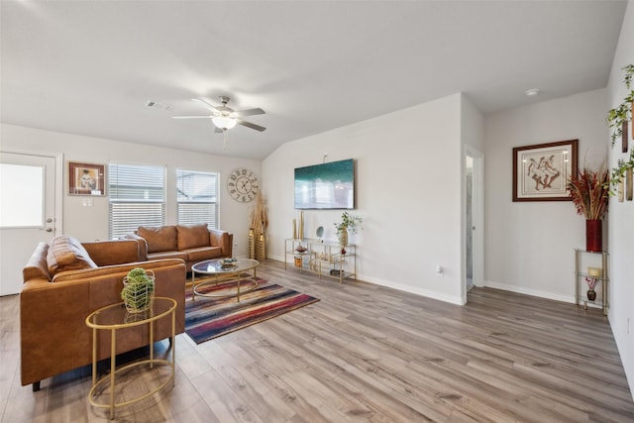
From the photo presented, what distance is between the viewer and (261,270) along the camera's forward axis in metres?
5.03

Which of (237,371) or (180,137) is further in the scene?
(180,137)

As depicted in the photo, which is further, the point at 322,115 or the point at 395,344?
the point at 322,115

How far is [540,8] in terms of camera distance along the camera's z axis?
1.99 metres

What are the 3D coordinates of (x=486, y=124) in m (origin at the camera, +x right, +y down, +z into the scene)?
(2.62, -1.35, 4.04)

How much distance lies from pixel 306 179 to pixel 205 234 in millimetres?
2260

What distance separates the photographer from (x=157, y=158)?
16.5ft

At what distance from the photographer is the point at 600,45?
2.38 meters

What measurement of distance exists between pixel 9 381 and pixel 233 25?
316cm

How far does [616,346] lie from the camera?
2.30 meters

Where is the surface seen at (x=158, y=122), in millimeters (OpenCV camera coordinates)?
(-2550, -1439, 4227)

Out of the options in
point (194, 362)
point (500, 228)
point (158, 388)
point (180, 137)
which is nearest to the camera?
point (158, 388)

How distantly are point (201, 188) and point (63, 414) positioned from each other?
4.55 metres

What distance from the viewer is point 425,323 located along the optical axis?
2803 millimetres

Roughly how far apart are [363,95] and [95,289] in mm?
3424

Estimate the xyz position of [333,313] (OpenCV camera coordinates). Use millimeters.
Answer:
(192, 1196, 3068)

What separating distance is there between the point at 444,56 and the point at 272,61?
5.64 feet

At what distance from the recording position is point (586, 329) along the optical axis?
263cm

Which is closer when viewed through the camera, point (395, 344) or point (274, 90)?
point (395, 344)

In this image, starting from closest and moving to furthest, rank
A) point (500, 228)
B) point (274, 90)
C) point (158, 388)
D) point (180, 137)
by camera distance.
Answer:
1. point (158, 388)
2. point (274, 90)
3. point (500, 228)
4. point (180, 137)

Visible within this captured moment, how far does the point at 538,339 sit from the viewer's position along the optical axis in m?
2.45

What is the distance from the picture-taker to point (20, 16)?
207 cm

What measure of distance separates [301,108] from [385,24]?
6.35 ft
